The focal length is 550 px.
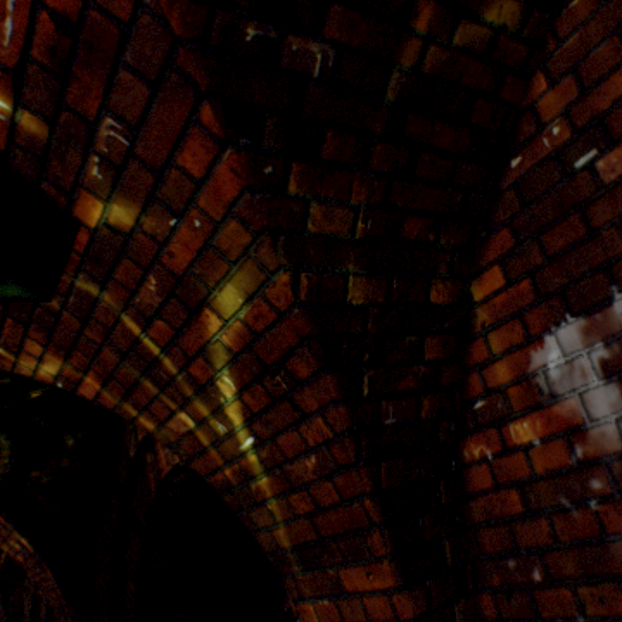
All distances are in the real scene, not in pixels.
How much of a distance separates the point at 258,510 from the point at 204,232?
1181 mm

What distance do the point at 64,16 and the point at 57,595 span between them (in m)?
5.92

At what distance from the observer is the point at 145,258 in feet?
5.61

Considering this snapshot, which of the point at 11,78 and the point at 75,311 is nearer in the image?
the point at 11,78

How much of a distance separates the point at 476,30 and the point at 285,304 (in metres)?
0.91

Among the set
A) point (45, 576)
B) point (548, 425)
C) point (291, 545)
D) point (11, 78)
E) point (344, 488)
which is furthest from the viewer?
point (45, 576)

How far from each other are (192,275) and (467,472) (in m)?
1.08

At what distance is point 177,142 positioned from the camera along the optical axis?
4.34ft

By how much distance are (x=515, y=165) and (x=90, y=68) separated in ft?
3.87

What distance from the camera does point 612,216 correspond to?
4.45 feet

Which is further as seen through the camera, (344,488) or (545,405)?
(344,488)

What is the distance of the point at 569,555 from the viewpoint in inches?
59.0

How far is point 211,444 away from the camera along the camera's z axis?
7.28 feet

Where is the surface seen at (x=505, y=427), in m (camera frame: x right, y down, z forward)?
(0.61, 0.36, 1.68)

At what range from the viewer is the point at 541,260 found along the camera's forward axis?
1.55m

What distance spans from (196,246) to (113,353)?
87 centimetres

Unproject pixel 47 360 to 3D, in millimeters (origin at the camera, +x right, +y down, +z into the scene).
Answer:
(-1099, 193, 2560)

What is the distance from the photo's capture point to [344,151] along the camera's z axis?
1401 millimetres

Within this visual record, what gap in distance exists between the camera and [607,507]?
1397mm

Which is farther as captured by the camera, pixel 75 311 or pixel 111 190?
pixel 75 311

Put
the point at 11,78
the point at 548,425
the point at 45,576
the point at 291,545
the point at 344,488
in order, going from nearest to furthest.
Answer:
1. the point at 11,78
2. the point at 548,425
3. the point at 344,488
4. the point at 291,545
5. the point at 45,576

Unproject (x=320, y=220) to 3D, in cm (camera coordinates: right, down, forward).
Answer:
(3, -24, 144)

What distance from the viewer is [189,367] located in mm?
1998
